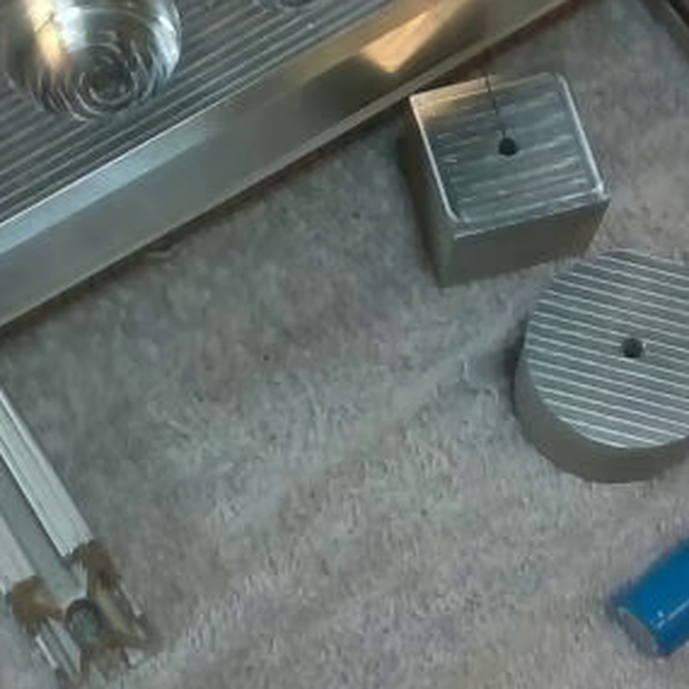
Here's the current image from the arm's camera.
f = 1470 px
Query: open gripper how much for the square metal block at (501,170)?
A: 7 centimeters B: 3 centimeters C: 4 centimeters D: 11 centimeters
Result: C
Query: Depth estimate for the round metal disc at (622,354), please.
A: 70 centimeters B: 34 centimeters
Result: B
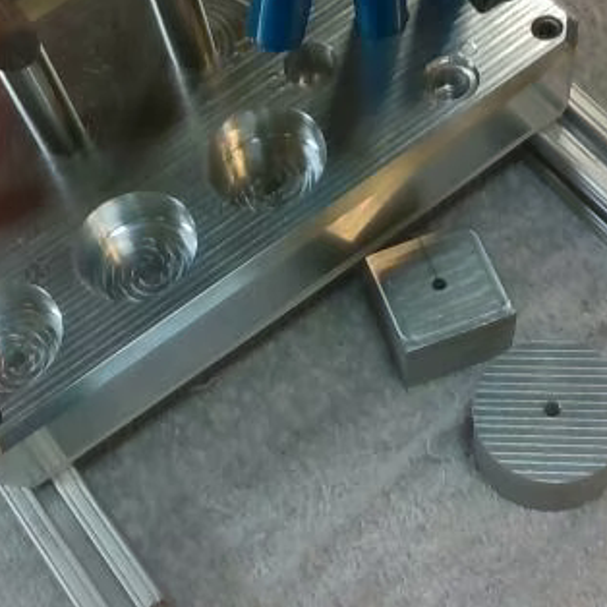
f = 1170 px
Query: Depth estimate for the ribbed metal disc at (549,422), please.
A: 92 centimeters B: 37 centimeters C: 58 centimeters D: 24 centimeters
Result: B
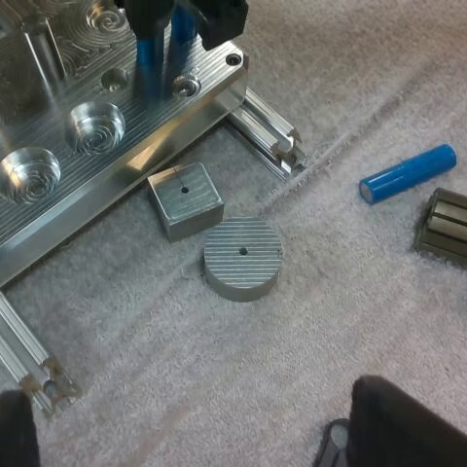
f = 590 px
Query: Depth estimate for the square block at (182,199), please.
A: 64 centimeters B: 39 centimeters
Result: B
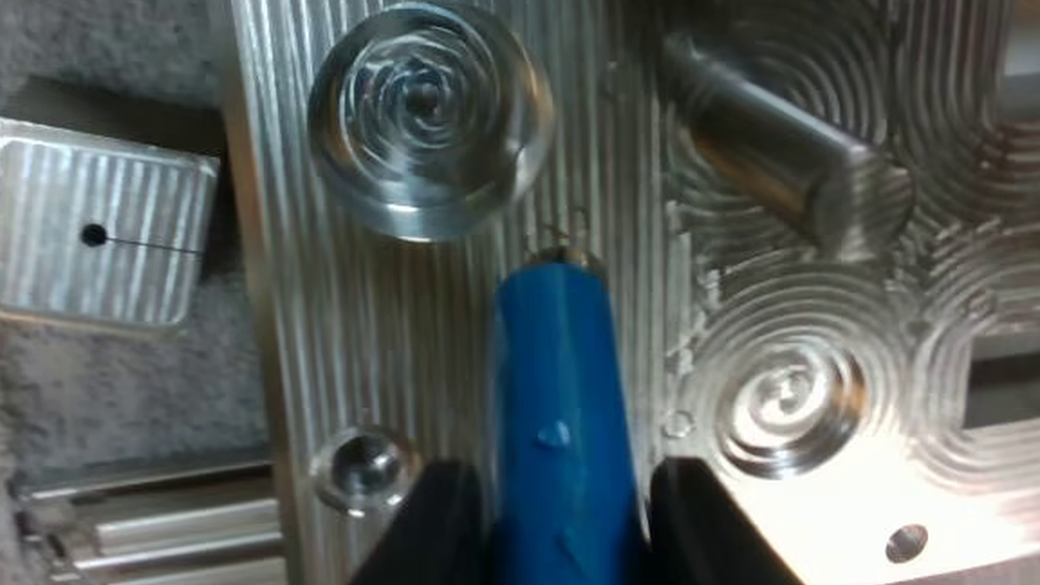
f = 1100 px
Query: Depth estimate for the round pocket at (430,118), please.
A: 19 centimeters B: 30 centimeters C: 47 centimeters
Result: A
